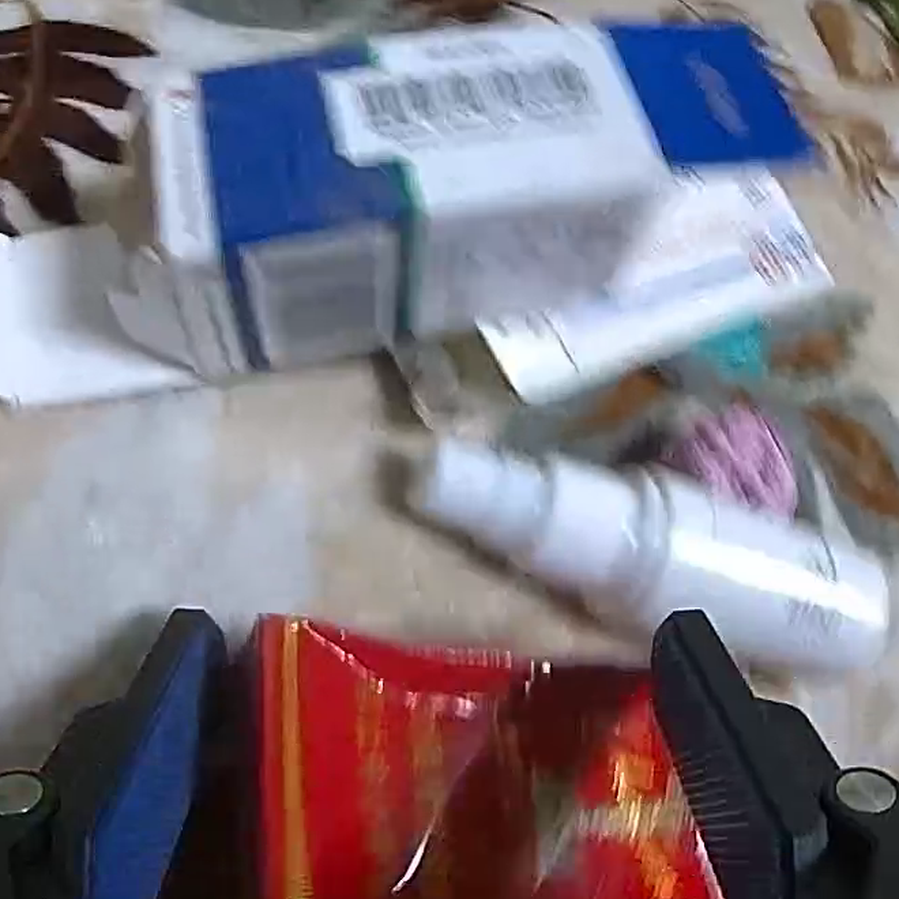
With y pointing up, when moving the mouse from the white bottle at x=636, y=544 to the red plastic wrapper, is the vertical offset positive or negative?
negative

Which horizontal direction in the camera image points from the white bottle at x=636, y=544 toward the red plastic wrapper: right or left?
left

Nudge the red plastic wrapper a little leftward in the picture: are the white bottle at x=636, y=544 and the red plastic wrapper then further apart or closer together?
further apart

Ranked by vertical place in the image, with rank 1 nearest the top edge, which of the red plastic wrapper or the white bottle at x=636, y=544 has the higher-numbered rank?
the red plastic wrapper

